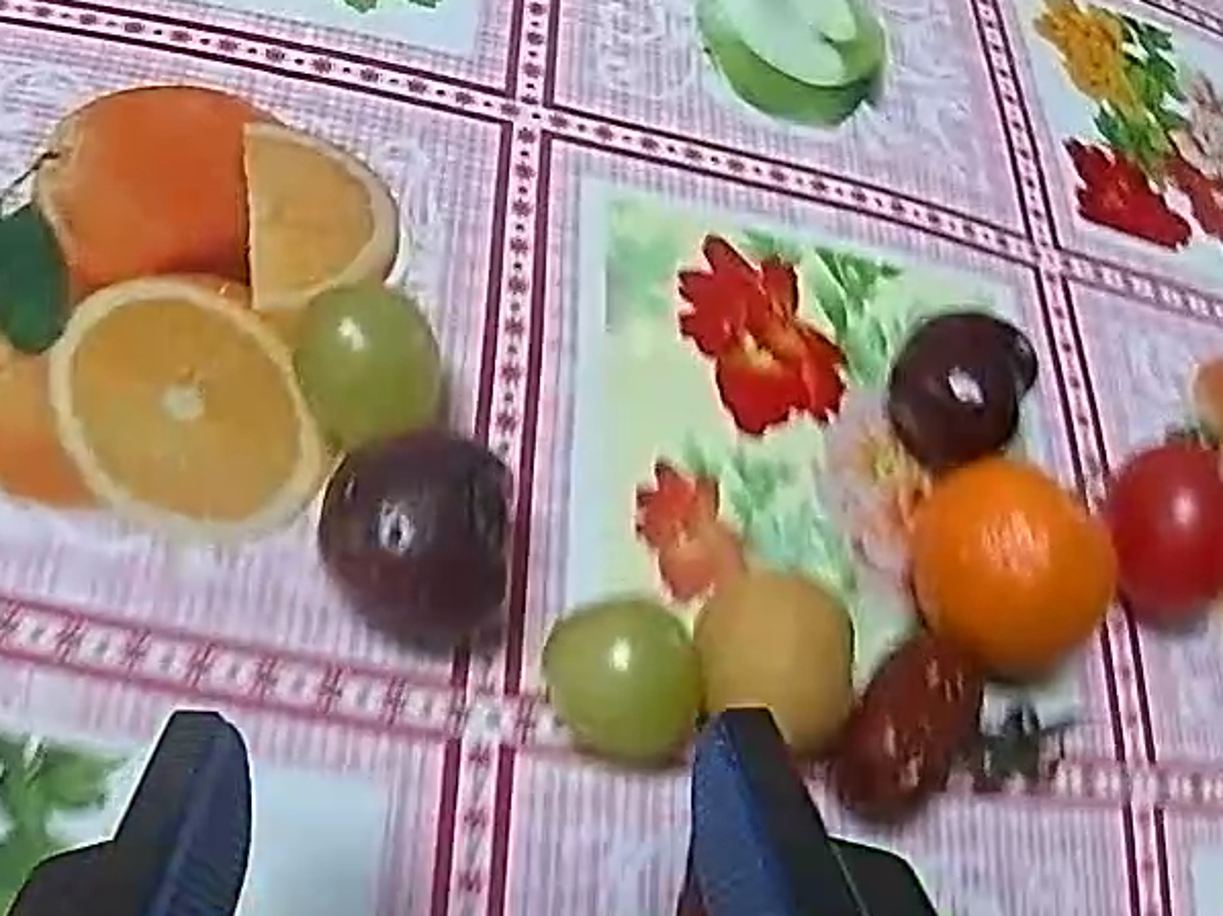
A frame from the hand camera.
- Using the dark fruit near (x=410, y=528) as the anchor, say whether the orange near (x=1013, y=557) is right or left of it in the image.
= right
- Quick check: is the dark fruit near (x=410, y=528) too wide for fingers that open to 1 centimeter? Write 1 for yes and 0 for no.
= 1
